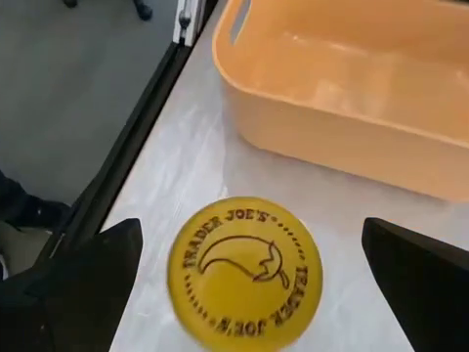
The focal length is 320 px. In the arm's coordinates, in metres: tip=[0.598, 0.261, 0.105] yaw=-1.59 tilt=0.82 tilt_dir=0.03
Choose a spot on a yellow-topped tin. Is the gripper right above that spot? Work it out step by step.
Yellow-topped tin: at (243, 272)
Going straight down, the gripper lands at: (256, 230)
Error right in the image ~ -0.005 m
Error up in the image ~ -0.015 m
Image right, in the arm's axes = (cos(yaw), sin(yaw)) = (cos(-1.59), sin(-1.59)) = (-0.019, -1.000)
Image up, in the arm's axes = (-sin(yaw), cos(yaw)) = (1.000, -0.019)
Move = error right * image right + error up * image up = -0.005 * (-0.019, -1.000) + (-0.015) * (1.000, -0.019) = (-0.015, 0.005) m
Target = tip + move = (0.598, 0.261) + (-0.015, 0.005) = (0.583, 0.266) m
Length of the move = sqrt((-0.015)**2 + 0.005**2) = 0.016 m
Lined up (within 0.02 m)? 0.016 < 0.02, so yes
